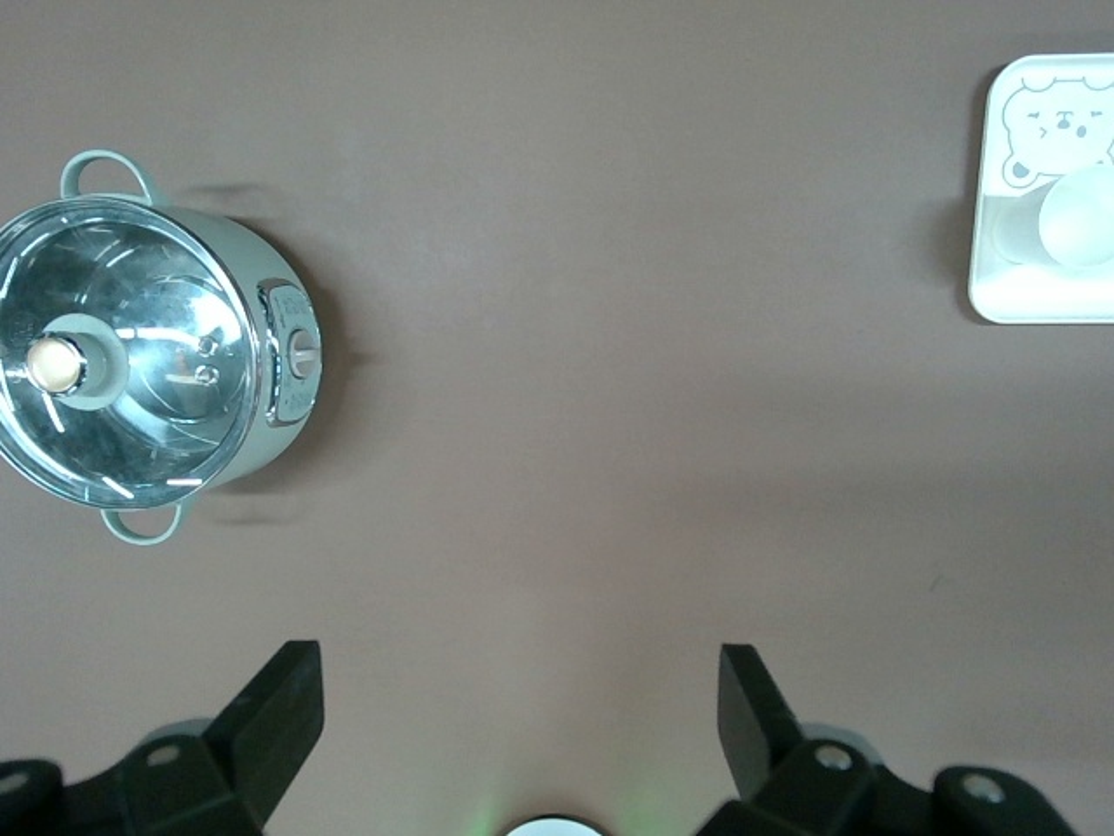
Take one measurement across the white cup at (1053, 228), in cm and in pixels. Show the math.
True span ≈ 6.5 cm
Edges: (1053, 182), (1053, 265)
Span in pixels = 265 − 182 = 83 px
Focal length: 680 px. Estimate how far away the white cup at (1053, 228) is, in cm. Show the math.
Distance = focal length × true span / span in pixels = 680 × 6.5 / 83 = 53.3 cm
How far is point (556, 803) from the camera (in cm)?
71.3
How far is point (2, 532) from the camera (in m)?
0.695
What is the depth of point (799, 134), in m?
0.588
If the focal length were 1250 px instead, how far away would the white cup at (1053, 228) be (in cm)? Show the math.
Distance = focal length × true span / span in pixels = 1250 × 6.5 / 83 = 97.9 cm
